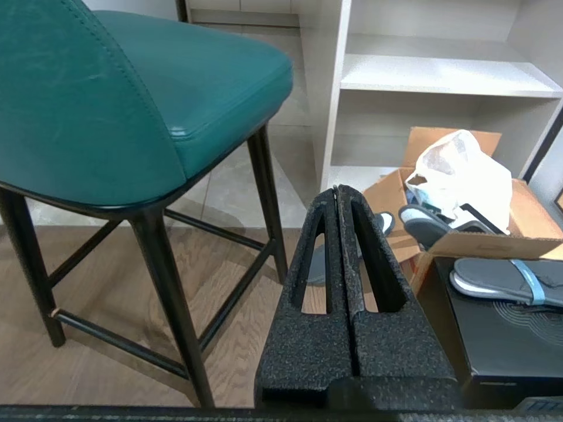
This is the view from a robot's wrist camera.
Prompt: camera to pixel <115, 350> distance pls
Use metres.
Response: I'd estimate 0.879 metres.

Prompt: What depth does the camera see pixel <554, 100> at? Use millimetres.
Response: Estimated at 893 millimetres.

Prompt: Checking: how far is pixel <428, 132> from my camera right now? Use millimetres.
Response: Pixel <428, 132> sits about 934 millimetres away.

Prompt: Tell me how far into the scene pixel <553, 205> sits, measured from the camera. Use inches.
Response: It's 35.7 inches away.

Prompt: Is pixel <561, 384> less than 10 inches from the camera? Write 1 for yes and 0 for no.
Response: 0

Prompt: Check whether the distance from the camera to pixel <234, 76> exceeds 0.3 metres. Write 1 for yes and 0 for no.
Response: 1

